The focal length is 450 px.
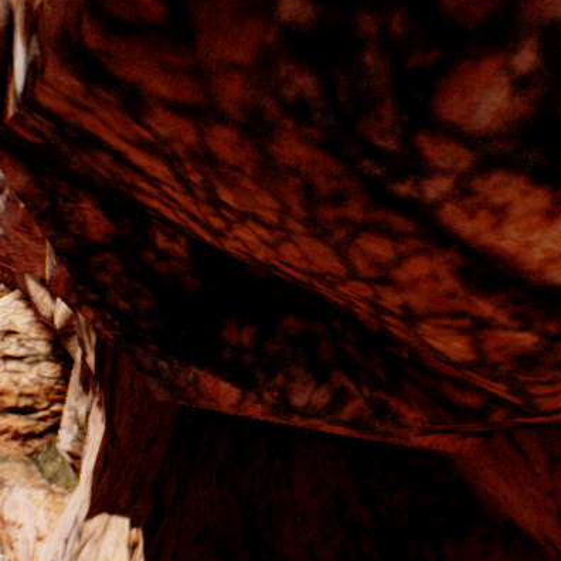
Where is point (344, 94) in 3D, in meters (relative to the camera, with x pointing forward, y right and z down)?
(2.19, 0.33, -0.95)

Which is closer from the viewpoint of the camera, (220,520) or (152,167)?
(152,167)

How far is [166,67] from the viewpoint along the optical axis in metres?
2.33

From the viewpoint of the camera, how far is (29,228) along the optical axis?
352 inches

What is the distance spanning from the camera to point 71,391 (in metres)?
25.0

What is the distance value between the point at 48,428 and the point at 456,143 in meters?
37.1

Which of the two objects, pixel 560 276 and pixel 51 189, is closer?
pixel 560 276

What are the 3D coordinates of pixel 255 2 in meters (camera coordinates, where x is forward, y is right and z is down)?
(2.02, -0.11, -1.32)

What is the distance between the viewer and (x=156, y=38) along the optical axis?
224 centimetres

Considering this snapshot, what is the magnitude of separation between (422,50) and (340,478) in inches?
329

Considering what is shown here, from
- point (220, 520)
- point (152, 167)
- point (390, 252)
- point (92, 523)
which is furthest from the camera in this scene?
point (92, 523)

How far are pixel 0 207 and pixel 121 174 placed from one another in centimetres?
658

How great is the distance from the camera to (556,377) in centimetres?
361

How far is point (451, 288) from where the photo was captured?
3.08 metres

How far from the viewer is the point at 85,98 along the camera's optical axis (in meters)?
2.98

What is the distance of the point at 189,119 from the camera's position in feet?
8.38

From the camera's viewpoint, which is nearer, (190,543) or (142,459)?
(190,543)

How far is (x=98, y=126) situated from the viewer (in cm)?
333

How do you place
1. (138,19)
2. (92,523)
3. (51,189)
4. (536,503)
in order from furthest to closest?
(92,523)
(536,503)
(51,189)
(138,19)

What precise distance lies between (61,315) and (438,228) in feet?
82.5

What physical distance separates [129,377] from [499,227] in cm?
1474

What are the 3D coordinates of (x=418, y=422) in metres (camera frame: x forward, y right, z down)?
(5.12, 1.56, 1.55)

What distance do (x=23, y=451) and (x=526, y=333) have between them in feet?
122
